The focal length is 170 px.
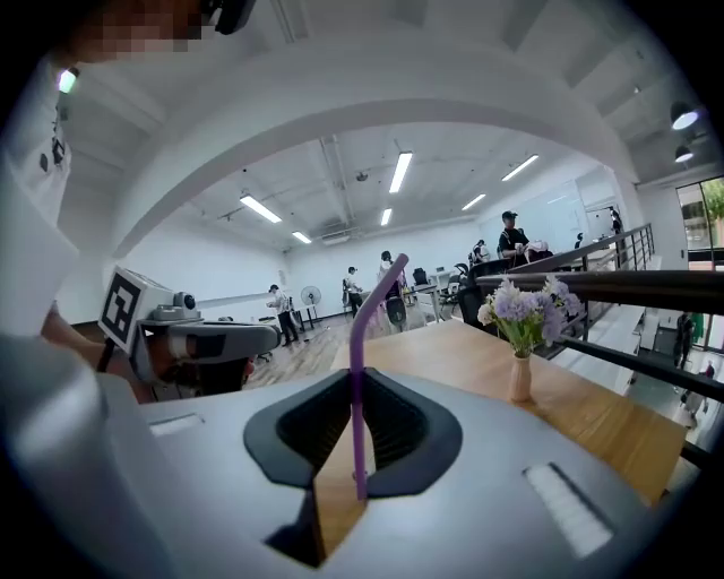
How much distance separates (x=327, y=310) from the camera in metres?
6.075

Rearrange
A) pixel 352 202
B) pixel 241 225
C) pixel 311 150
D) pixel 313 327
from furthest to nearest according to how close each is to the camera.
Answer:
pixel 313 327 > pixel 352 202 > pixel 241 225 > pixel 311 150

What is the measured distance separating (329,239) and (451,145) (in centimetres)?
454.0

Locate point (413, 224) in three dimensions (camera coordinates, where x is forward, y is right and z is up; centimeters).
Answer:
(579.5, 188.1, 224.9)

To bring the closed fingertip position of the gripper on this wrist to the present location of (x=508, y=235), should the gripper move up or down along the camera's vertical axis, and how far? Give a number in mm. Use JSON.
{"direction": "up", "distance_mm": 823}

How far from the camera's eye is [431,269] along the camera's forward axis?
589.6cm

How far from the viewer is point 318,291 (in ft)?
19.353

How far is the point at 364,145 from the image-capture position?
2.727 metres

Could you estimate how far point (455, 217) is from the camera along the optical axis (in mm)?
5757

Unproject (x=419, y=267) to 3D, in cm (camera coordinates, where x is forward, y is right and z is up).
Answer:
(589.4, 207.0, 69.5)

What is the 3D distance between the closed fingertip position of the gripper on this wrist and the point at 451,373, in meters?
0.602

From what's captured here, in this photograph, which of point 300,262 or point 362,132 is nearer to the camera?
point 362,132

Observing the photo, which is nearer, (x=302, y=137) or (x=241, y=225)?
(x=302, y=137)

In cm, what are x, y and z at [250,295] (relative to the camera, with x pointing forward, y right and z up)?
(412.6, -297.7, -23.9)

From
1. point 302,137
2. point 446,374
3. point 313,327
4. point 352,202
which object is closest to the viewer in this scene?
point 446,374

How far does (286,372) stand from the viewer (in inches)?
101.01

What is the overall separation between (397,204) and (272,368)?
235.47 inches

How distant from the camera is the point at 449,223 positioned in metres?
5.789

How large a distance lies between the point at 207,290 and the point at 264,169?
2.616 meters

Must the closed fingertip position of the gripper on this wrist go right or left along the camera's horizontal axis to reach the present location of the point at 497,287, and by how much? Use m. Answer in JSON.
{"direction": "right", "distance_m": 0.693}

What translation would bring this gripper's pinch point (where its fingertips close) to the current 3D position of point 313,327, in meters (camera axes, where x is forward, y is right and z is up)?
(5.497, -1.600, -1.327)

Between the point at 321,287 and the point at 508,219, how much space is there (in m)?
5.451

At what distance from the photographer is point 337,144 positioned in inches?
93.24

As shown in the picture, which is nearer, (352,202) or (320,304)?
(352,202)

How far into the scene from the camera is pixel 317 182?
3328 millimetres

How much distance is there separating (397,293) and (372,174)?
2969mm

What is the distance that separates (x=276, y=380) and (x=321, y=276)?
404.4 cm
